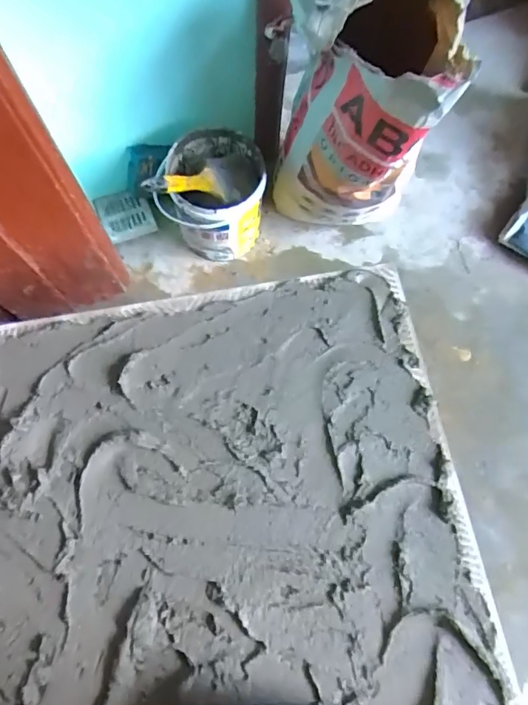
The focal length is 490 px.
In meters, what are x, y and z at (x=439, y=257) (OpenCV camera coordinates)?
(0.362, -0.195, 1.009)

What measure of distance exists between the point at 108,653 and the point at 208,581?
127mm

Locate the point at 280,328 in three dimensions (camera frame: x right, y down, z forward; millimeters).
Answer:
(22, -32, 645)

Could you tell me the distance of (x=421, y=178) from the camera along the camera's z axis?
105.6 cm

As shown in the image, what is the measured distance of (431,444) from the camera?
61.4cm

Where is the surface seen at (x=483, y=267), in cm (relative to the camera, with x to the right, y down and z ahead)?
(44.7, -17.4, 100.0)

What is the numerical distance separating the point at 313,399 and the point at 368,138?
35.7cm

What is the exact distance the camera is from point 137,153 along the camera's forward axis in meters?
0.93

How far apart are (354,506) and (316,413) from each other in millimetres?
117

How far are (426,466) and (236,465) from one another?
0.759 feet

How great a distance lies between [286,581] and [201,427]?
201 millimetres

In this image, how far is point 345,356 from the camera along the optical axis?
64.0 centimetres

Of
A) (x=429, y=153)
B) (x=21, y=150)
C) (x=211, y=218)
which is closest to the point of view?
(x=21, y=150)

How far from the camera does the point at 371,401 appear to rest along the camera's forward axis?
2.059 feet

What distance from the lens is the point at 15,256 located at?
2.426 feet

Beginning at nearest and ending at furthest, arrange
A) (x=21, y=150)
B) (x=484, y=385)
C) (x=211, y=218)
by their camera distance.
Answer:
(x=21, y=150), (x=211, y=218), (x=484, y=385)

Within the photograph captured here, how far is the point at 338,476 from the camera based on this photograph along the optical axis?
1.980 feet

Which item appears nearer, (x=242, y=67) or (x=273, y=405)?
(x=273, y=405)

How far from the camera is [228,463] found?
60.5 cm

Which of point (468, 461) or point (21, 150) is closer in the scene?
point (21, 150)

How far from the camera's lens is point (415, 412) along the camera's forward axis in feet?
2.04

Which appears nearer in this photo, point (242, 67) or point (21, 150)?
point (21, 150)

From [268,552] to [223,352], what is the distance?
0.806 ft
